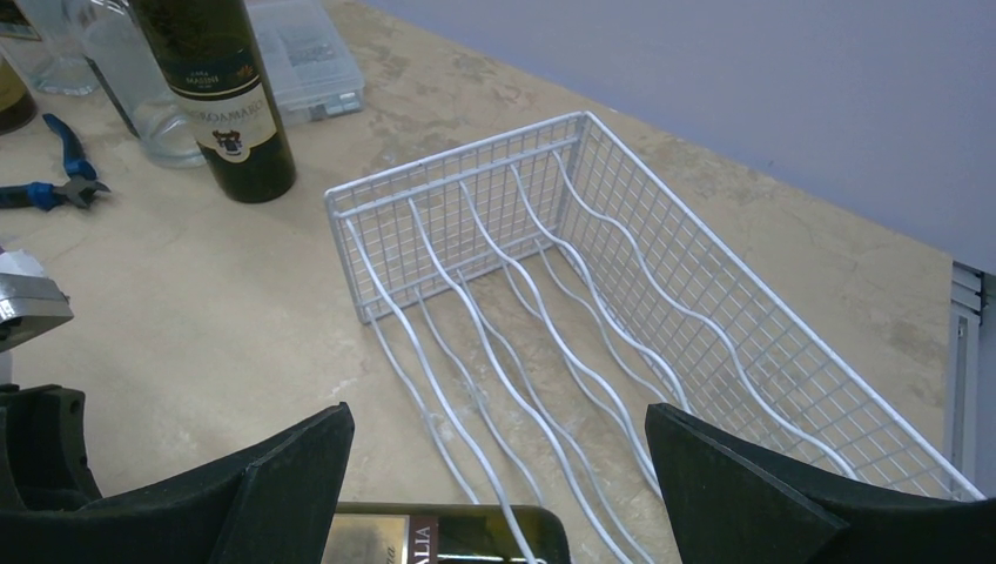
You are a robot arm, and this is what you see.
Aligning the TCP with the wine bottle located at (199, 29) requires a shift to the left.
